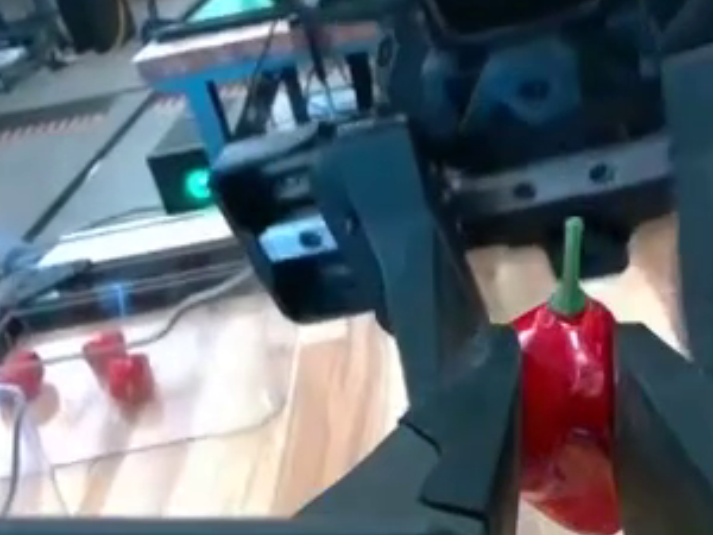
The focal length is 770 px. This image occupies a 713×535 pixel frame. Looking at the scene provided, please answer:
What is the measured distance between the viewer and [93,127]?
4096 millimetres

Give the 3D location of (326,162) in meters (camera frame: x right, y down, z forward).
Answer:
(-0.006, -0.024, 0.181)

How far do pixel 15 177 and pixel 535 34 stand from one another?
384.7 centimetres

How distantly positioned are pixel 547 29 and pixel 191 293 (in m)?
0.510

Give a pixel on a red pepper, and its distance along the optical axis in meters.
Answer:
[566, 414], 0.096 meters

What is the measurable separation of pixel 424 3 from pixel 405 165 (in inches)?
1.64

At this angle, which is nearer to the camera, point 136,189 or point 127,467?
point 127,467

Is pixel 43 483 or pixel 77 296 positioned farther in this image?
pixel 77 296

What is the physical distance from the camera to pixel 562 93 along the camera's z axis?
182mm

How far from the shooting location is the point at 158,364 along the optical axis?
57.7 cm

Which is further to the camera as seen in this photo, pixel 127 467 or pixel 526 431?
pixel 127 467

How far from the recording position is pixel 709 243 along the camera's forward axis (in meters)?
0.137

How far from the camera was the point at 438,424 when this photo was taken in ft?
0.244

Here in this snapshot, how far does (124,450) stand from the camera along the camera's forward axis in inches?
19.87

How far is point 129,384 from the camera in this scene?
1.805 feet

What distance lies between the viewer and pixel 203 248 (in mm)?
694

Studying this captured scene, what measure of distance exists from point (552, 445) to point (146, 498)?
407mm

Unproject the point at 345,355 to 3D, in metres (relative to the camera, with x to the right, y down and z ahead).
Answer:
(-0.005, 0.059, 0.531)
